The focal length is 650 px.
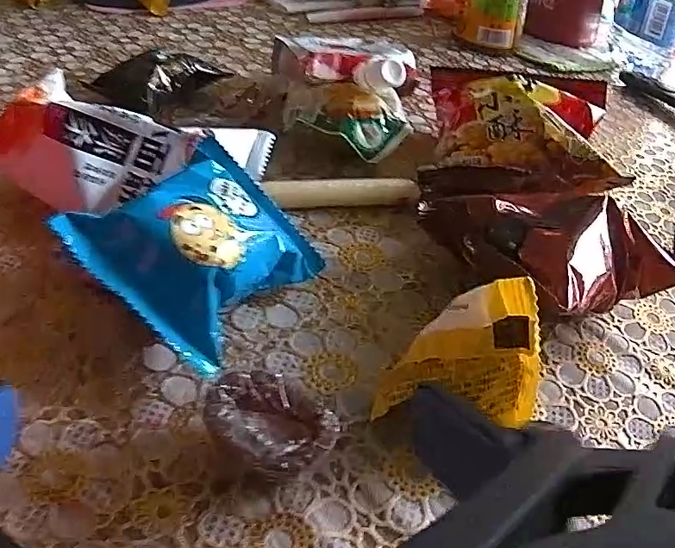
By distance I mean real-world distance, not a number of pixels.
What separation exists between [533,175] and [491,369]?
122mm

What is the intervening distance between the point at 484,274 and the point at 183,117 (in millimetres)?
179

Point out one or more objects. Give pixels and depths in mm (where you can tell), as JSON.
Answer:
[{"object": "brown foil bag", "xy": [539, 229], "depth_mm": 221}, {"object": "red-and-white packet", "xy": [82, 156], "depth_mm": 224}, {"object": "blue cookie packet", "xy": [194, 255], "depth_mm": 182}, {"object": "small clear-wrapped sweet", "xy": [271, 423]}, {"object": "yellow packet", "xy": [470, 358], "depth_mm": 179}, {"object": "wooden stick", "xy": [340, 192], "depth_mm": 273}]

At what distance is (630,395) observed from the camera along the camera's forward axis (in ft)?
0.717

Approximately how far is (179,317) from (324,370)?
5.2 centimetres

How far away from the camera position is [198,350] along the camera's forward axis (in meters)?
0.183

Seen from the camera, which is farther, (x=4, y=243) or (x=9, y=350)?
(x=4, y=243)

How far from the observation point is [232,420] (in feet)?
0.508

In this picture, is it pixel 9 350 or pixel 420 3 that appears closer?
pixel 9 350

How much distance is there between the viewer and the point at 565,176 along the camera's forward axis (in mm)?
273

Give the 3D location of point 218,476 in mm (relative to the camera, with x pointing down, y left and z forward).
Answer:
(56, 31, 170)

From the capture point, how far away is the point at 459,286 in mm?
250

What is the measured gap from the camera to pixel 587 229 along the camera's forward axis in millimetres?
224

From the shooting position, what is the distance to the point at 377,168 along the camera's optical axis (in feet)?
1.010

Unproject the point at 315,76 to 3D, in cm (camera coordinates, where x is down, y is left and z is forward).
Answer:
(-9.9, 0.9, 31.4)

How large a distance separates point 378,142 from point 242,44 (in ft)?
0.597

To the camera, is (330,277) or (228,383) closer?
(228,383)

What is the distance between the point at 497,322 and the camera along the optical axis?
175 millimetres
